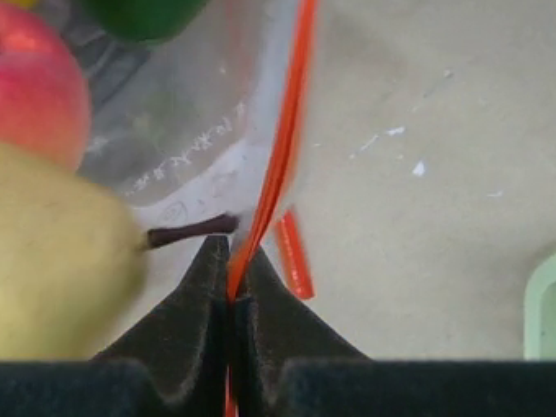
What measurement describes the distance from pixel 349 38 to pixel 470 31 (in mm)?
58

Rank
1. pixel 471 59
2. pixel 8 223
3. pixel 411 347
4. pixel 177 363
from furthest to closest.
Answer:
pixel 411 347 → pixel 471 59 → pixel 8 223 → pixel 177 363

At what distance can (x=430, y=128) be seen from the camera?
0.318m

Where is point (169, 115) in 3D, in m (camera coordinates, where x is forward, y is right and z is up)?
(0.335, -0.058, 0.049)

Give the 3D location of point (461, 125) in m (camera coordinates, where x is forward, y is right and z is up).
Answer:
(0.313, 0.088, 0.040)

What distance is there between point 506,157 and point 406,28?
7.8 centimetres

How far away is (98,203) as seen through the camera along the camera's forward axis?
129 millimetres

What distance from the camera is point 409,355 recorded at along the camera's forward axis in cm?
33.8

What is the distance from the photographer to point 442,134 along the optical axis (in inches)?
12.47

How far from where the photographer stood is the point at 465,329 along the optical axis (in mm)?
327

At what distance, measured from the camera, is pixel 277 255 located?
0.349 m

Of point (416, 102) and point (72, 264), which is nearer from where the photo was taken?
point (72, 264)

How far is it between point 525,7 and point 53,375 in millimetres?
308

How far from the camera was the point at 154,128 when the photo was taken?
1.105 ft

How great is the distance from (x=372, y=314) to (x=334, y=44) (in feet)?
0.461

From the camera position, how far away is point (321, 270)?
34.6cm

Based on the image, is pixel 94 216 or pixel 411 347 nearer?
pixel 94 216

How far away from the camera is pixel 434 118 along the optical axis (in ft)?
1.039

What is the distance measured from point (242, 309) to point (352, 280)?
248 mm

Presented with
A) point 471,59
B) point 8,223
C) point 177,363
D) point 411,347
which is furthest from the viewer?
point 411,347

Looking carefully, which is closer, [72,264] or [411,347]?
[72,264]

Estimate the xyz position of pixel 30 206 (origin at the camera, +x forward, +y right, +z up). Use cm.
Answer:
(12.0, -4.7, 0.0)

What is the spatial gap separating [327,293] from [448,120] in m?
0.109
